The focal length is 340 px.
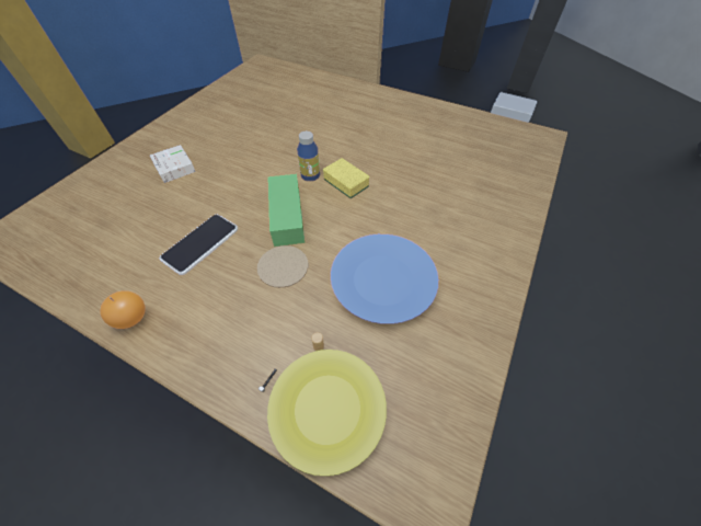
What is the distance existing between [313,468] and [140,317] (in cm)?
36.9

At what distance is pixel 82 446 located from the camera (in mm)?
1191

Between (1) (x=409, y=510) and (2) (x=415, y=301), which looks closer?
(1) (x=409, y=510)

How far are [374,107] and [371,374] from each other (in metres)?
0.777

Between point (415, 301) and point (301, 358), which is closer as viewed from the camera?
point (301, 358)

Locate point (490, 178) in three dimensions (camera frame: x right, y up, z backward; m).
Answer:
(0.329, 0.200, -0.805)

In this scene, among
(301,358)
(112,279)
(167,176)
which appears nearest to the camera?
(301,358)

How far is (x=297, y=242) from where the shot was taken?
682 mm

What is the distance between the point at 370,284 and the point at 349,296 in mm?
49

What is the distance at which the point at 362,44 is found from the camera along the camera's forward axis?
166.7 centimetres

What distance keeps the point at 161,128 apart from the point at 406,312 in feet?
2.723

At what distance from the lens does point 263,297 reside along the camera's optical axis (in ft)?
2.006

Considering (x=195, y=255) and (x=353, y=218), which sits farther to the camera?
(x=353, y=218)

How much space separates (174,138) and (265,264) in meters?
0.510

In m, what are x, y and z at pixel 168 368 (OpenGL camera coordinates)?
(-0.286, -0.166, -0.535)

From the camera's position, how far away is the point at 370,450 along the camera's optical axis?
454mm

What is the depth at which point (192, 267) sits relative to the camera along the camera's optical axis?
646 mm

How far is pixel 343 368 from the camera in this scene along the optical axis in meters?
0.525

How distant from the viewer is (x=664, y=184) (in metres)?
2.003

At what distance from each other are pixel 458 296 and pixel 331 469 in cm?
34.6

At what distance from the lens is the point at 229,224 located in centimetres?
70.6

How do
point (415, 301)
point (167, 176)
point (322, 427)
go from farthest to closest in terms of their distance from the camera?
point (167, 176) > point (415, 301) > point (322, 427)

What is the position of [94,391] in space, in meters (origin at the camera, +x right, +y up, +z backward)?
(-0.975, -0.490, -1.301)
